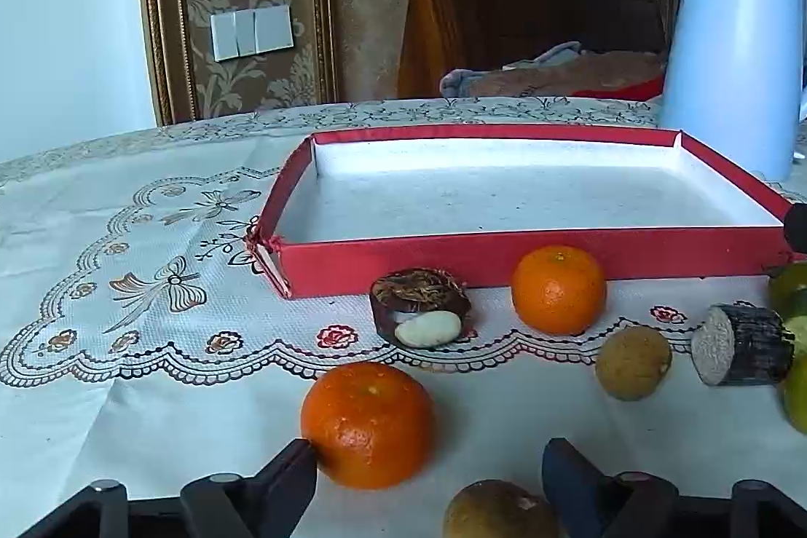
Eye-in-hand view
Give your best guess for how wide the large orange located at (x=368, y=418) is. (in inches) About 1.6 in.
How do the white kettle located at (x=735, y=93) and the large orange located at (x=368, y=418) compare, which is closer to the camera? The large orange.
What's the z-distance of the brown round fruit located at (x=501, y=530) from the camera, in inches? About 5.2 in.
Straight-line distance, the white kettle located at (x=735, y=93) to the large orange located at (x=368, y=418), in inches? About 17.9 in.
